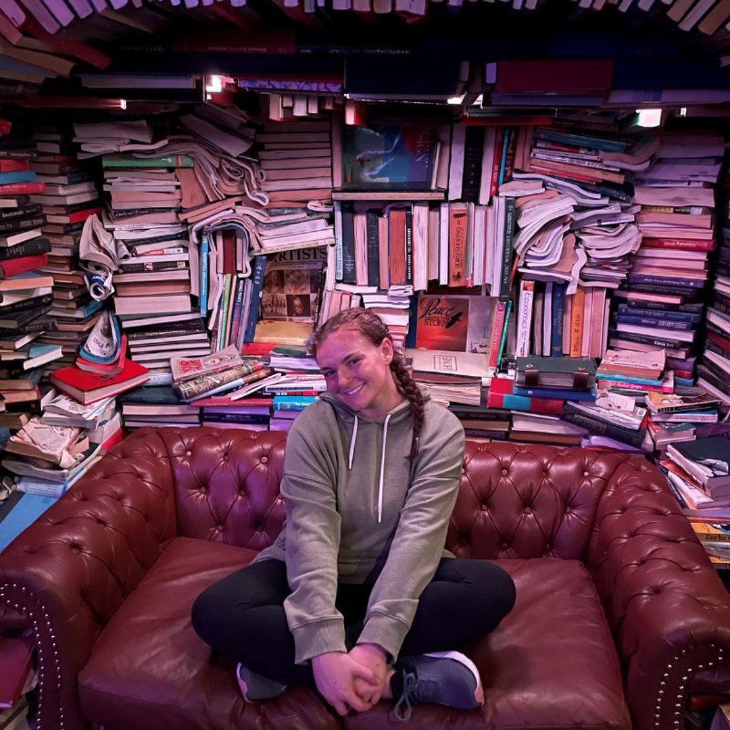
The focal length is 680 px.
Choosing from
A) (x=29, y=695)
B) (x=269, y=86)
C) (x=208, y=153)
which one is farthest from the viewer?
(x=208, y=153)

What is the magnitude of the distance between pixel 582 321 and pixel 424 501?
1.43 m

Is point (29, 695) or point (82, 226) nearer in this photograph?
point (29, 695)

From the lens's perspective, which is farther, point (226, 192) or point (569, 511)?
point (226, 192)

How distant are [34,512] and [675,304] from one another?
2.44 m

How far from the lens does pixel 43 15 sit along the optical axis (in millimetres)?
1704

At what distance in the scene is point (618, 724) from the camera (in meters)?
1.45

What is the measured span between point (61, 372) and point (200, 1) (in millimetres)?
1481

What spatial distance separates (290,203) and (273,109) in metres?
0.48

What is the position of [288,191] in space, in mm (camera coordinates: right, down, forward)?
(-301, -680, 2660)

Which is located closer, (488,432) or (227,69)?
(227,69)

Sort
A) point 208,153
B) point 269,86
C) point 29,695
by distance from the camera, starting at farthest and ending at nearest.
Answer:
point 208,153 → point 269,86 → point 29,695

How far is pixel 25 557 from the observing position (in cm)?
160

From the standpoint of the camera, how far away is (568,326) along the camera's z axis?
2.76 m

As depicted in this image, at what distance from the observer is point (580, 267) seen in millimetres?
2639

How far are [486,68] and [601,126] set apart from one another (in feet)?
2.07

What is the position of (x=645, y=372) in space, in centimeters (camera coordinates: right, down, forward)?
(110, 3, 265)

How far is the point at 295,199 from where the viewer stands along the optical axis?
2666 millimetres

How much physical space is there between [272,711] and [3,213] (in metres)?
1.72

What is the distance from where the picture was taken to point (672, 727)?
147 centimetres

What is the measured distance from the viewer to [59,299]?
257 cm

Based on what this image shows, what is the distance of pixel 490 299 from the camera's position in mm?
2869

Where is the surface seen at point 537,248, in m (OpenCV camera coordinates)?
(0.66, -0.45, 2.60)
